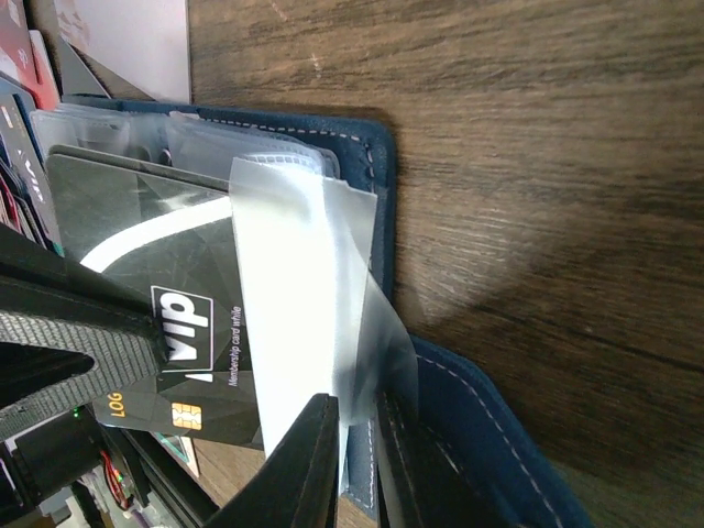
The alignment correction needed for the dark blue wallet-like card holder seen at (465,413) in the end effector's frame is 1.9 cm right and 1.6 cm up.
